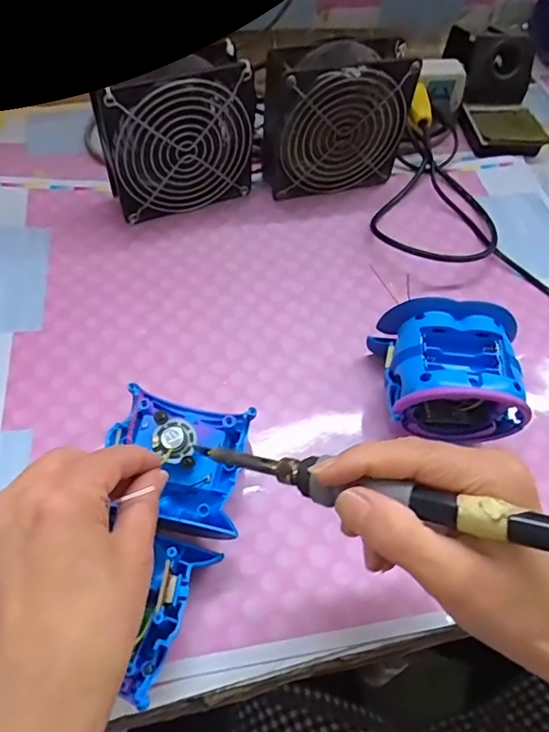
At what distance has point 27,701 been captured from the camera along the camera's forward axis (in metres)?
0.178

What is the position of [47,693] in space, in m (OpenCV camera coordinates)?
(-0.077, 0.111, 0.178)

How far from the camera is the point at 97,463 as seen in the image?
226 mm

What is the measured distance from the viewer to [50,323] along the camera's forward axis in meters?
0.397

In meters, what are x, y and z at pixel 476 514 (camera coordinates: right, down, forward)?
(0.079, 0.058, 0.206)

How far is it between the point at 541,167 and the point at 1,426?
1.814 ft

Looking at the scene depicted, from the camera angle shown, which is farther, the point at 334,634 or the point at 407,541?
the point at 334,634

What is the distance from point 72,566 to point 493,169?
1.727 feet

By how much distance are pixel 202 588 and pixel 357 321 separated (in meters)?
0.228

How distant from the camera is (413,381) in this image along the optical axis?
327 millimetres

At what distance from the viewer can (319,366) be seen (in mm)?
392

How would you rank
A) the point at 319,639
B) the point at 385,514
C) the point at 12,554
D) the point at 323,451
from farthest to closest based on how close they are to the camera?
the point at 323,451 → the point at 319,639 → the point at 385,514 → the point at 12,554

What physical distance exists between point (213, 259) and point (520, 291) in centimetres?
26.0

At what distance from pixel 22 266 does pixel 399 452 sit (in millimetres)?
343

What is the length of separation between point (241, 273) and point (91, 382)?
0.151 meters

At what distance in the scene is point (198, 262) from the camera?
0.442 m

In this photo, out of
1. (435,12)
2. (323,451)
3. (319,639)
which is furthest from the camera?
(435,12)

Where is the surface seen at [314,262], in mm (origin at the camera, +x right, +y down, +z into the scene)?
(34, -88, 448)

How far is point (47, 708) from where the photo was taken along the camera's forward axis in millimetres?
177

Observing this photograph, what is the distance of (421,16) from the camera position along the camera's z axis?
618mm

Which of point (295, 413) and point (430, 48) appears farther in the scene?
point (430, 48)

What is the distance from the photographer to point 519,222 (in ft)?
1.627

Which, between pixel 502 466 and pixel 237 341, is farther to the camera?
pixel 237 341
